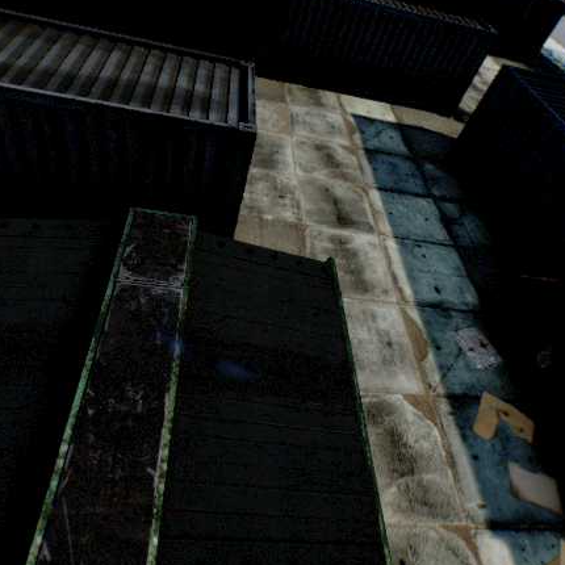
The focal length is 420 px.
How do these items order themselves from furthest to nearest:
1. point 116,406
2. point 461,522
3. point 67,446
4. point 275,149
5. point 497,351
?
point 275,149 → point 497,351 → point 461,522 → point 116,406 → point 67,446

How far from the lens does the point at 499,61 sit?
878 inches

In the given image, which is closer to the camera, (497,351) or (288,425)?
(288,425)

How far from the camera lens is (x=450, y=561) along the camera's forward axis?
6.06 m

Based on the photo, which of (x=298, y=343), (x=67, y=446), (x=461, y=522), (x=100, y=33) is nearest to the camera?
(x=67, y=446)

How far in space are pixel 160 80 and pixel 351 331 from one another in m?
5.62

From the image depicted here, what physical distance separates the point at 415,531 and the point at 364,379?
90.1 inches

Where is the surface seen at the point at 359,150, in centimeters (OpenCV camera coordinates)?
(233, -404, 1264)

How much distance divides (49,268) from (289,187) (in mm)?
8094

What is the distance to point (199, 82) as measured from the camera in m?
7.04

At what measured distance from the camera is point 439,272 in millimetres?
9880

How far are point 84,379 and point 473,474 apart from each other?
21.7ft

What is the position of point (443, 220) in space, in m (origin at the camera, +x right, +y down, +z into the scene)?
(4.29, -1.70, 11.31)

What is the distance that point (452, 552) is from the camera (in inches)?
242

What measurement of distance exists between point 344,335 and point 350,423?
2.44 ft

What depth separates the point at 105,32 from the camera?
719cm

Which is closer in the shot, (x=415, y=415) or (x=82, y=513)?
(x=82, y=513)

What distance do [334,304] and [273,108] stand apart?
10995 millimetres

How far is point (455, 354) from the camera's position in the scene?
27.6 ft

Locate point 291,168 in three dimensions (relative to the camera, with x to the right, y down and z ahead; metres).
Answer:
(0.22, -3.08, 11.14)

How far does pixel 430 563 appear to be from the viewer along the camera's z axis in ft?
19.6

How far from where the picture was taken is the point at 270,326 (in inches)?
130

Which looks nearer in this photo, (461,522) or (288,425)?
(288,425)
